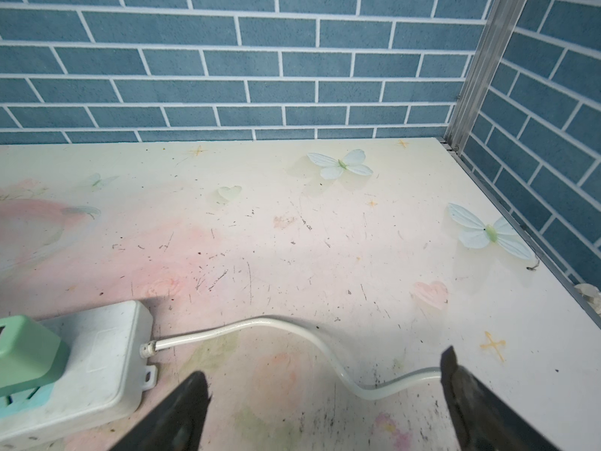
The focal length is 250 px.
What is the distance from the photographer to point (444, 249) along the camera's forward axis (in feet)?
0.986

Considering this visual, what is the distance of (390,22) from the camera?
0.419 m

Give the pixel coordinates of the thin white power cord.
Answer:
(266, 319)

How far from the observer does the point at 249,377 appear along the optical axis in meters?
0.211

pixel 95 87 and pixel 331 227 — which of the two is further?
pixel 95 87

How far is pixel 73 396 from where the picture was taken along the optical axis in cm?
18.3

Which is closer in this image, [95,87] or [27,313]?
[27,313]

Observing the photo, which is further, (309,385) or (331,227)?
(331,227)

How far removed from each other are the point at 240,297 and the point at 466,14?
0.545 m

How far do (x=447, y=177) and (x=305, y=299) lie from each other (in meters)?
0.320

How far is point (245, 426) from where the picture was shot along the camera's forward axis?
0.614 feet

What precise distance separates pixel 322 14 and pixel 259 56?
11.8 centimetres

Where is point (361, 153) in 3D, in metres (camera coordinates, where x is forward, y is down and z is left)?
(0.466, -0.124, -0.116)

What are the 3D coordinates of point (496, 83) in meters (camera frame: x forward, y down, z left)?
(0.440, -0.242, -0.358)

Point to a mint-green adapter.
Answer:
(4, 356)

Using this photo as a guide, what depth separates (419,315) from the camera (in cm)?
24.1

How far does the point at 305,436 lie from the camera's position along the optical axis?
0.180m

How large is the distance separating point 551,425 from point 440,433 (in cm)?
9.0

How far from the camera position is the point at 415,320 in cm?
23.8
